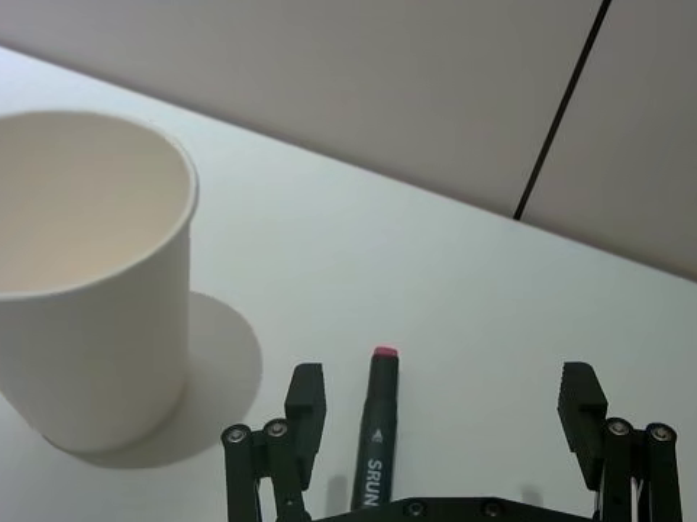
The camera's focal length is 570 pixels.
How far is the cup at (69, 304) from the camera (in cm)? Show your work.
Physical span ≈ 13.0 cm
Edge pixels: (69, 112), (69, 450)
Apparent span = 450 − 112 = 338 px
Depth = focal length × physical span / apparent span = 570 × 13.0 / 338 = 21.9 cm
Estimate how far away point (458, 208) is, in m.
0.382
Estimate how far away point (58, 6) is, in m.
0.386
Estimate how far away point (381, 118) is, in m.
0.372
